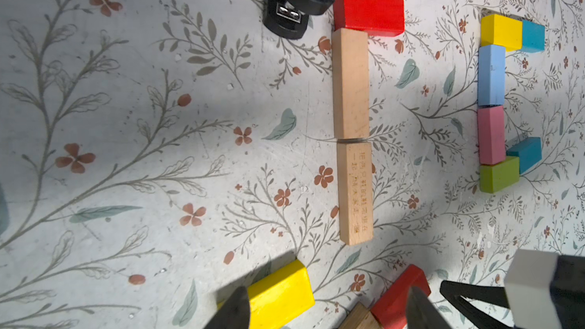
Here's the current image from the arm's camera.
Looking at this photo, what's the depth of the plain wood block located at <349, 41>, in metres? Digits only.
0.191

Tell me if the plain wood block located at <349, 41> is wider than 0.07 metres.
no

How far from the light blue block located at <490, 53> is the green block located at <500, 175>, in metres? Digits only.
0.130

